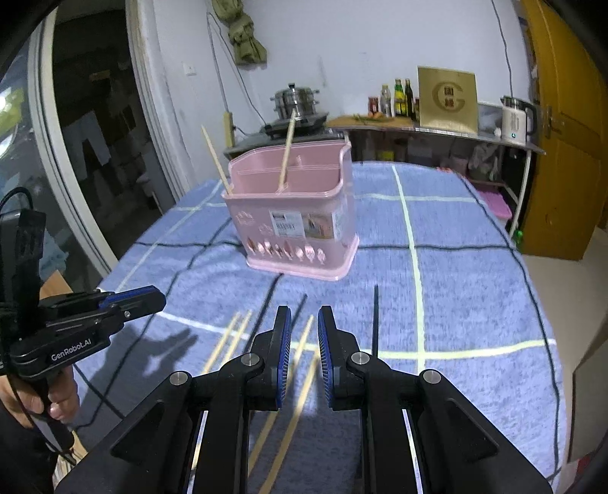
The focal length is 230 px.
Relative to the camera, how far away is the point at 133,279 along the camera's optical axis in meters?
0.358

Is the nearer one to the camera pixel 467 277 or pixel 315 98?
pixel 467 277

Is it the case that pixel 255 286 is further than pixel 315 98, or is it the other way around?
pixel 315 98

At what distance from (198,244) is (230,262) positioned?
107mm

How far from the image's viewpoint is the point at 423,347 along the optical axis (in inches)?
7.20

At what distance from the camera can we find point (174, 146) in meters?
1.025

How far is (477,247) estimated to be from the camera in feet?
0.847

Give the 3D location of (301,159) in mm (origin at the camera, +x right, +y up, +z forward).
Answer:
(-1, 128, 294)

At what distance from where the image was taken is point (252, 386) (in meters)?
0.067

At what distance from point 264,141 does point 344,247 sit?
1.183 metres

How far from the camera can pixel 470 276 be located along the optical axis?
0.743ft

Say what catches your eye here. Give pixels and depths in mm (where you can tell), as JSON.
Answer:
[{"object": "arched glass window", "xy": [75, 133]}, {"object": "steel counter", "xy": [437, 130], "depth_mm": 843}]

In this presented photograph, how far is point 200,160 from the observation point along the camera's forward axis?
3.801 ft

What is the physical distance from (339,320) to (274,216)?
0.429 feet

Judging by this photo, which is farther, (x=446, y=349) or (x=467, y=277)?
(x=467, y=277)

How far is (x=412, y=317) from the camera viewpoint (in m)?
0.211

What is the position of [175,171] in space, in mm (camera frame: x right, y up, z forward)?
(-709, 466, 1111)

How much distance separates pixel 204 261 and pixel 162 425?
33.0cm
